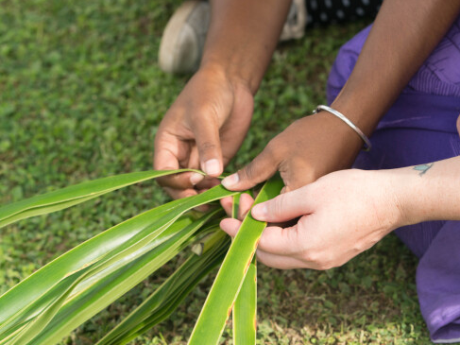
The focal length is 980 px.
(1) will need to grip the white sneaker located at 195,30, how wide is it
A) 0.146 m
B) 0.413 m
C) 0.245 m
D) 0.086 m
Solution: D)
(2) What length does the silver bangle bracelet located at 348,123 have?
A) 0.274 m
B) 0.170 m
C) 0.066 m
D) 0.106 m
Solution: C)
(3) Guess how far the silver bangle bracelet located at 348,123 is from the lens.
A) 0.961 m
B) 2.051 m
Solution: A)
